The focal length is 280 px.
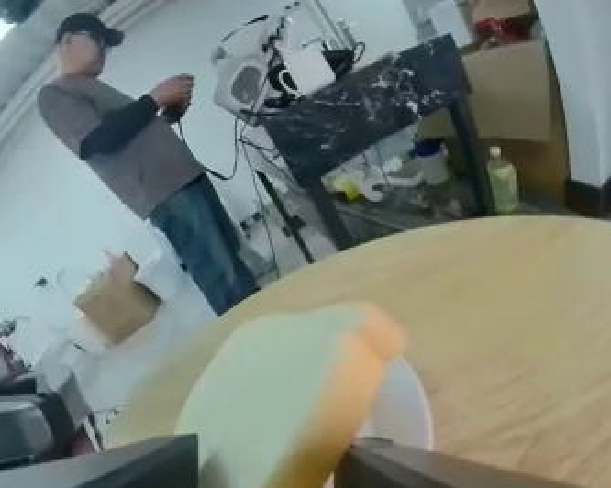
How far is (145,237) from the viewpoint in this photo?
267.5 cm

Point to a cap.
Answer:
[88,26]

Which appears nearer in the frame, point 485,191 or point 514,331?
point 514,331

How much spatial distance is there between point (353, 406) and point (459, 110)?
0.731m

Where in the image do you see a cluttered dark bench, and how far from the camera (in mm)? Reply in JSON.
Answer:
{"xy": [391, 112], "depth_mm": 552}

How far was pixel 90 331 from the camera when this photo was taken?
7.336ft

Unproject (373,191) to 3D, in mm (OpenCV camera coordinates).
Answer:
(273, -213, 1149)

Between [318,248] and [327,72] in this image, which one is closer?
[327,72]

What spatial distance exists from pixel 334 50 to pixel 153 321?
2573 millimetres

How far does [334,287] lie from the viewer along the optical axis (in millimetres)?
231

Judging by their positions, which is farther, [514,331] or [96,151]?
[96,151]

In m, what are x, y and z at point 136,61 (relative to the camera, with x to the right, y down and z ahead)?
(-1.593, -1.935, 2.375)

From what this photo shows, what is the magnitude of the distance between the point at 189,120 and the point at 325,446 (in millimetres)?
2965

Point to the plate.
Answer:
[402, 406]

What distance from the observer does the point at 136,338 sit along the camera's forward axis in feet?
7.260

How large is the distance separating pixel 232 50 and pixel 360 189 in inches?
26.54

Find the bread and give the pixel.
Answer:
(274, 428)

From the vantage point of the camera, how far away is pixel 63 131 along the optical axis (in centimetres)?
66.6

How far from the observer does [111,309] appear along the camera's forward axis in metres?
2.204

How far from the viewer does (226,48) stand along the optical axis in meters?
0.763

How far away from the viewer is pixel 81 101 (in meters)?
0.669
